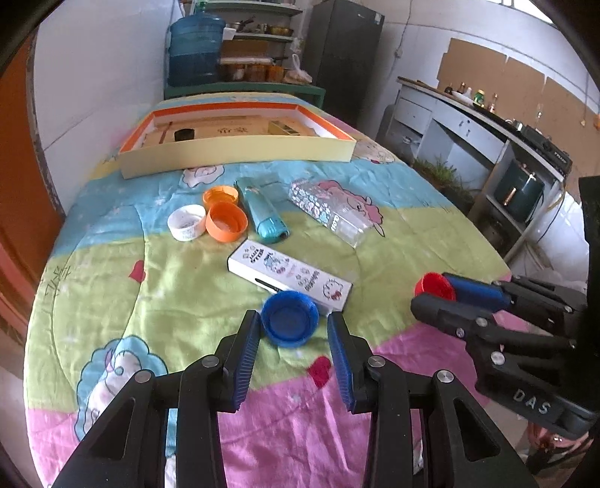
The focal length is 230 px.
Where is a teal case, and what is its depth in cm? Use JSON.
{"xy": [264, 213], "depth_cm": 17.7}
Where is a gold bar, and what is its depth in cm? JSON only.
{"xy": [288, 127], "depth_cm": 31.2}
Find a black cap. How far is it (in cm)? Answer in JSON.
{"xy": [183, 133], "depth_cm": 26.5}
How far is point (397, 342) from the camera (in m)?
0.13
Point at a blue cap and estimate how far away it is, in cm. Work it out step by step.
Position in the image: (291, 323)
Endpoints: (287, 290), (293, 348)
Apparent size = √((293 − 287)² + (348 − 290)²) = 58 px
Physical size ≈ 3.2 cm
Depth = focal length × physical size ÷ apparent size = 230 × 3.2 ÷ 58 = 12.7 cm
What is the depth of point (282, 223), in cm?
17.6
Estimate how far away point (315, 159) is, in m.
0.28
